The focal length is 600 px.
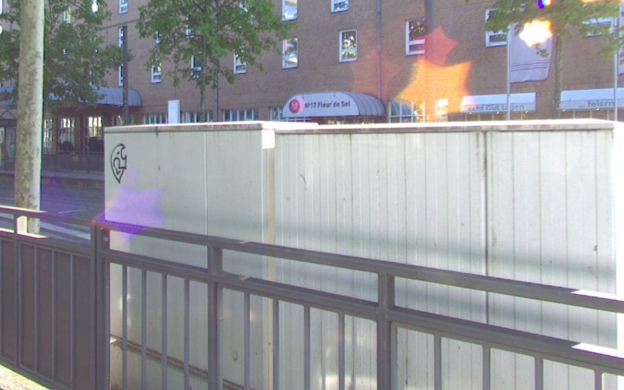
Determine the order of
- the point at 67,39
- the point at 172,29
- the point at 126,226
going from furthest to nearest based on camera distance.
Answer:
the point at 67,39, the point at 172,29, the point at 126,226

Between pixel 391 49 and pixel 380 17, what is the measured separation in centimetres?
179

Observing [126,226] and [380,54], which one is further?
[380,54]

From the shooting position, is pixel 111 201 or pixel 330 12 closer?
pixel 111 201

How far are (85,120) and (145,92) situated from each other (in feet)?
28.0

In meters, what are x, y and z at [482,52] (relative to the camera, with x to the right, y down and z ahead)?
(7.72, -6.41, 28.66)

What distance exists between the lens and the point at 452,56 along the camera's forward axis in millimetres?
29443

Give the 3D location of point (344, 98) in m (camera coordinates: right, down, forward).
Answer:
(1.52, -4.59, 29.58)

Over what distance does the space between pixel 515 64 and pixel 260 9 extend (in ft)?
34.2

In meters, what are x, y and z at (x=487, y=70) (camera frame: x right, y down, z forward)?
(7.89, -5.57, 28.62)

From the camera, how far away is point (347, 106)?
29502mm

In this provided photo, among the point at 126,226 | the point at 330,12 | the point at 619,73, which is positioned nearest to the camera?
the point at 126,226

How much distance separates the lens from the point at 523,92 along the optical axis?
27.9 meters

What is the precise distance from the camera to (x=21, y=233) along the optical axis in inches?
354

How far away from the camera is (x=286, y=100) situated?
34.9m

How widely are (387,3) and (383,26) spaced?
1.16 m

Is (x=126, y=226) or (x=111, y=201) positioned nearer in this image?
(x=126, y=226)

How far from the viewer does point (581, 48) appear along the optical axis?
1044 inches

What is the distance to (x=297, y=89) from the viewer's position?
34.5 m

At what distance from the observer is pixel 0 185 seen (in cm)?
2320

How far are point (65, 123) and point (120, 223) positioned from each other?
40680 mm

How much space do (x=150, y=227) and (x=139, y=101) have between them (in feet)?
109

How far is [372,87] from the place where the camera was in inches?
1252
